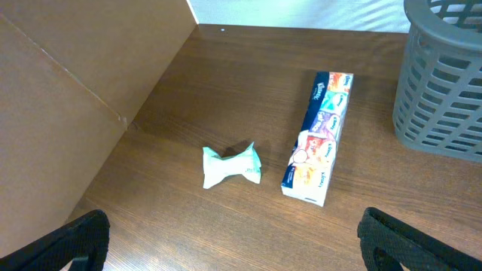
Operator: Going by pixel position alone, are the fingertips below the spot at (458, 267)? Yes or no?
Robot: no
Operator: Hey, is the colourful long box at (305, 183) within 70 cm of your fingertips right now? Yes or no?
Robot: yes
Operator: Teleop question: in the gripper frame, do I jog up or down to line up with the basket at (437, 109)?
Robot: down
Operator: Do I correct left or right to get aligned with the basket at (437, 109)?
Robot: right
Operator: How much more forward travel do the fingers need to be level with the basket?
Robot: 22.1 cm
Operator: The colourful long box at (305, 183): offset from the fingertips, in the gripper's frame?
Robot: right 10.5 cm; down 17.5 cm; forward 25.9 cm
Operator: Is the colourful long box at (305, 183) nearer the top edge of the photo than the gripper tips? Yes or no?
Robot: yes
